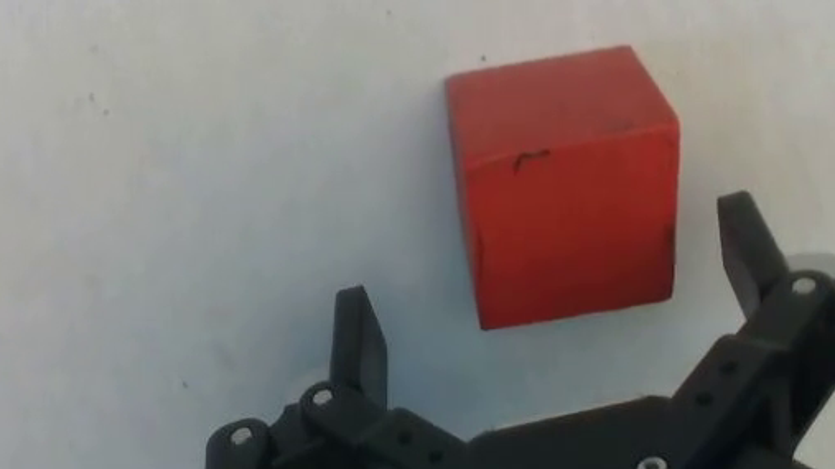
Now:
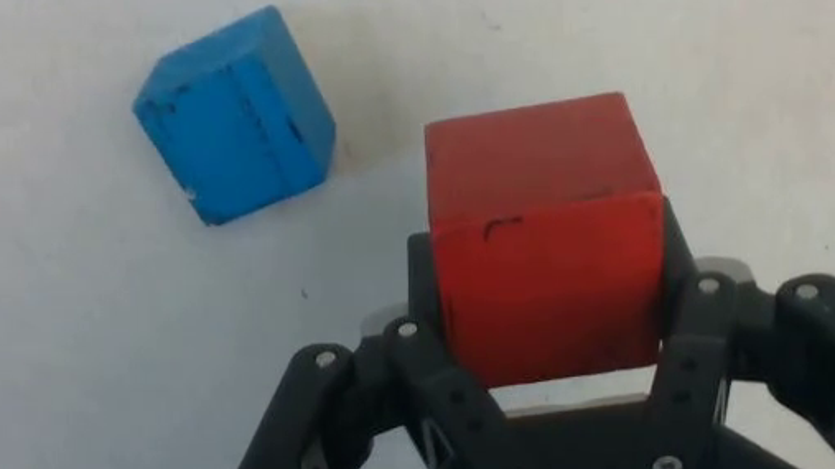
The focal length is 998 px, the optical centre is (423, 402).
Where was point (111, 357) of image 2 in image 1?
out of view
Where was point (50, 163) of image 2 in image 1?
out of view
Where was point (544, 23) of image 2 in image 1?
out of view
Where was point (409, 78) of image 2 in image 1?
out of view
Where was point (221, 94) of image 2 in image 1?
out of view
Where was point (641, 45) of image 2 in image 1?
out of view
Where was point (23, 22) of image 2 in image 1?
out of view
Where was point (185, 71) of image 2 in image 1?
out of view
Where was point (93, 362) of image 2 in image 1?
out of view
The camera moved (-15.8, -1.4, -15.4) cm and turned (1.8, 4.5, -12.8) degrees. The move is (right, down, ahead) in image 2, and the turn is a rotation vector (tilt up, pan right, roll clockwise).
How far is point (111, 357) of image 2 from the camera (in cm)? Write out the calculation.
In image 1: out of view, so can't triangulate
Depth by eye ~ 45.6 cm
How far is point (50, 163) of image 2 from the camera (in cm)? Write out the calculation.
In image 1: out of view, so can't triangulate
Depth by eye ~ 39.7 cm
